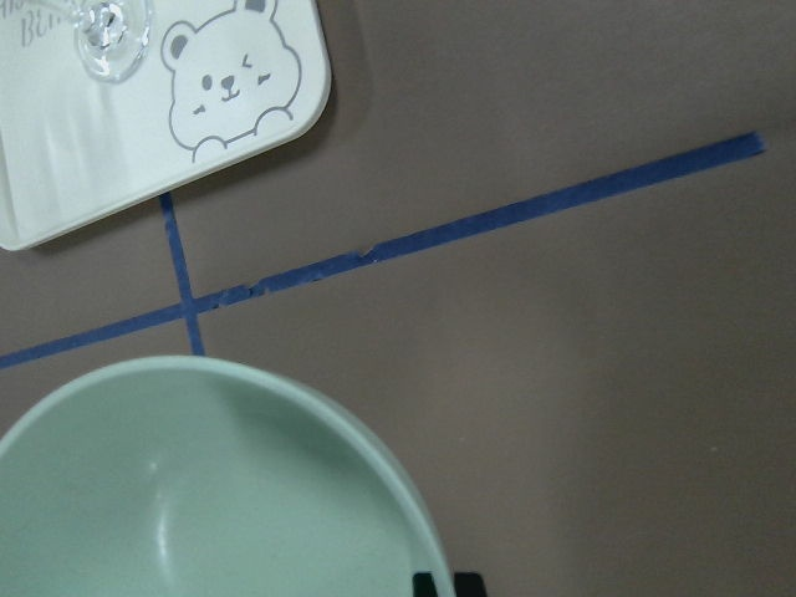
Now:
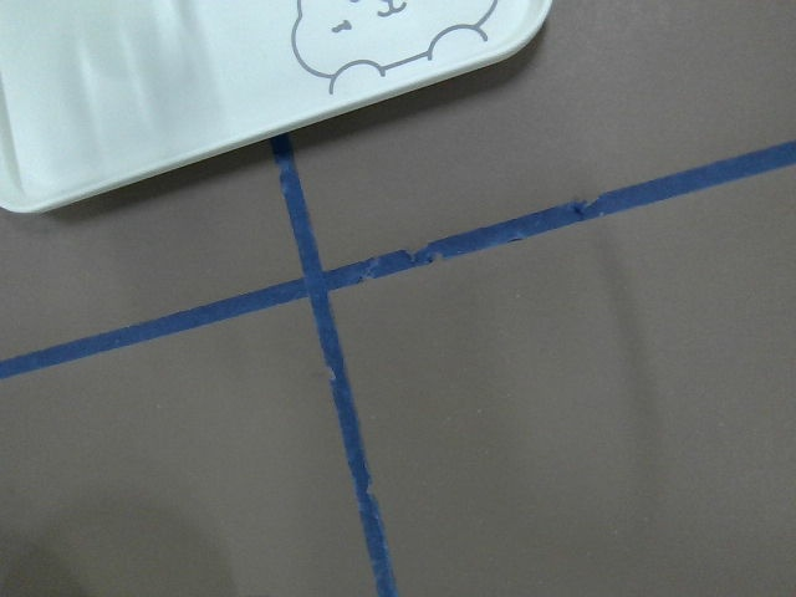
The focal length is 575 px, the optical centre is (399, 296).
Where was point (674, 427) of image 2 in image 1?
[425, 436]
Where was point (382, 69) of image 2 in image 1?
[225, 143]
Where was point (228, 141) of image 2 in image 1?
[129, 199]
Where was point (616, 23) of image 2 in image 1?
[386, 101]
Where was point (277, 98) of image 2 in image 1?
[161, 166]
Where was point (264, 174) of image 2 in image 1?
[157, 223]
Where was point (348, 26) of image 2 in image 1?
[203, 109]
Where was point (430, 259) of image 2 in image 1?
[261, 292]
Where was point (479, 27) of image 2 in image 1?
[287, 109]
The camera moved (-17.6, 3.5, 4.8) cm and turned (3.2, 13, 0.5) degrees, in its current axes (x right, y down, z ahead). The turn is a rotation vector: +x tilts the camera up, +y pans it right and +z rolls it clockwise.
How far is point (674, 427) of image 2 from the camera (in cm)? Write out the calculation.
Same point in image 1: (425, 436)
Lens distortion: small
With the camera's turn undone = (425, 436) rotated by (-3.2, -13, -0.5) degrees = (294, 473)
Disparity in x = 294 − 674 = -380 px
Pixels from centre = 294 − 399 = -105 px
Depth = (focal length × move right − pixels from centre × move ahead) / disparity = (575 × (-17.6) − (-105) × 4.8) / (-380) = (-10120 − (-504)) / (-380) = -9616 / (-380) = 25.3 cm
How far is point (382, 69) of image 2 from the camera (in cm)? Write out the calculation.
Same point in image 1: (225, 143)
Lens distortion: small
With the camera's turn undone = (225, 143) rotated by (-3.2, -13, -0.5) degrees = (72, 165)
Disparity in x = 72 − 382 = -310 px
Pixels from centre = 72 − 399 = -327 px
Depth = (focal length × move right − pixels from centre × move ahead) / disparity = (575 × (-17.6) − (-327) × 4.8) / (-310) = (-10120 − (-1569.6)) / (-310) = -8550.4 / (-310) = 27.6 cm
